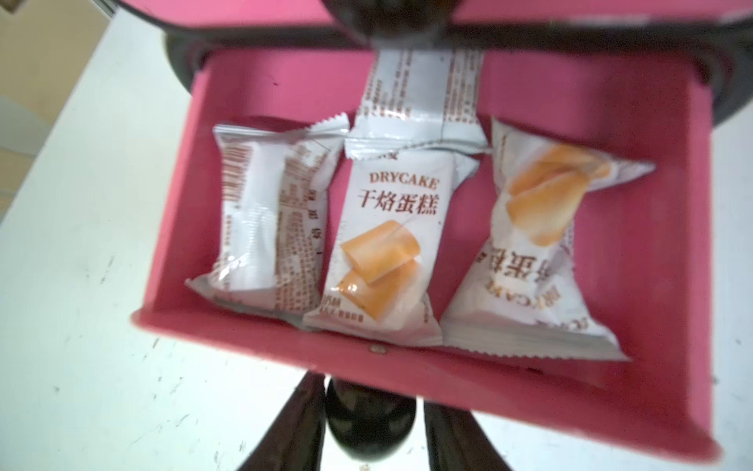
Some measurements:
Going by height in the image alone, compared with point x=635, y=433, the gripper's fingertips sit higher.
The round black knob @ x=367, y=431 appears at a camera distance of 73 mm.
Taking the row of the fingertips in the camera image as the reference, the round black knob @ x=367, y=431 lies below it.
